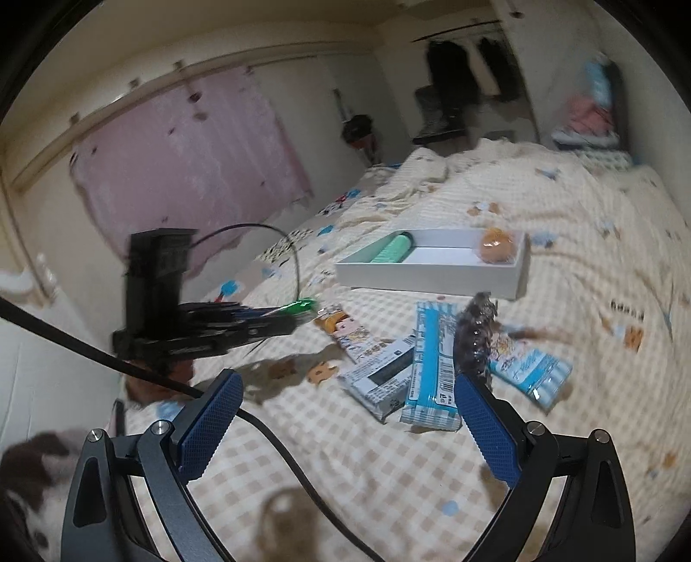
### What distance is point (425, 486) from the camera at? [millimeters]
I'd estimate 122 millimeters.

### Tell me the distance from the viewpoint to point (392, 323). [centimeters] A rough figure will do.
I'd estimate 29 centimeters.

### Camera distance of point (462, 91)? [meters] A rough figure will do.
About 1.65 meters.

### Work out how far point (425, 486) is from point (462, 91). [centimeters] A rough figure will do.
Just about 262 centimeters.

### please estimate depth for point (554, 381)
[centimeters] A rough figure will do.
Depth: 14 centimeters.

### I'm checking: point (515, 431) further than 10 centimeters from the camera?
no

